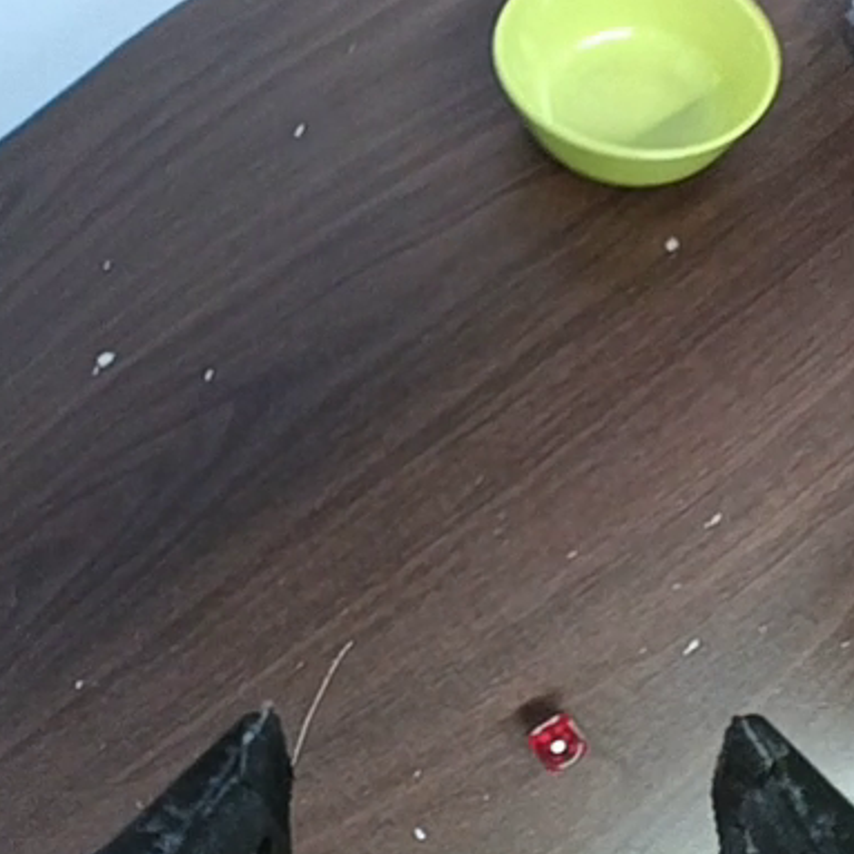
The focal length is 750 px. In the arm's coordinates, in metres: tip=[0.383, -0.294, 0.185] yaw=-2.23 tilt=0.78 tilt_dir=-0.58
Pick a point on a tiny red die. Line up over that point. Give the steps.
Tiny red die: at (556, 739)
Where the gripper would land: (536, 684)
Gap right in the picture ≈ 0.008 m
Gap up in the picture ≈ -0.019 m
Picture right, in the arm's axes = (cos(yaw), sin(yaw)) = (cos(-2.23), sin(-2.23)) = (-0.612, -0.790)
Picture up, in the arm's axes = (-sin(yaw), cos(yaw)) = (0.790, -0.612)
Move = gap right * picture right + gap up * picture up = 0.008 * (-0.612, -0.790) + (-0.019) * (0.790, -0.612) = (-0.020, 0.005) m
New position = tip + move = (0.383, -0.294) + (-0.020, 0.005) = (0.363, -0.289) m
Length of the move = sqrt((-0.020)^2 + 0.005^2) = 0.021 m
Already lined up (within 0.02 m)? 0.021 >= 0.02, so no
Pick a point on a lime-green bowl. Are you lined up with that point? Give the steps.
Lime-green bowl: at (636, 59)
Where the gripper would land: (536, 684)
Gap right in the picture ≈ 0.048 m
Gap up in the picture ≈ 0.261 m
Picture right, in the arm's axes = (cos(yaw), sin(yaw)) = (cos(-2.23), sin(-2.23)) = (-0.612, -0.790)
Picture up, in the arm's axes = (-sin(yaw), cos(yaw)) = (0.790, -0.612)
Move = gap right * picture right + gap up * picture up = 0.048 * (-0.612, -0.790) + 0.261 * (0.790, -0.612) = (0.177, -0.198) m
New position = tip + move = (0.383, -0.294) + (0.177, -0.198) = (0.560, -0.492) m
Length of the move = sqrt(0.177^2 + (-0.198)^2) = 0.266 m
Lined up (within 0.02 m)? 0.266 >= 0.02, so no
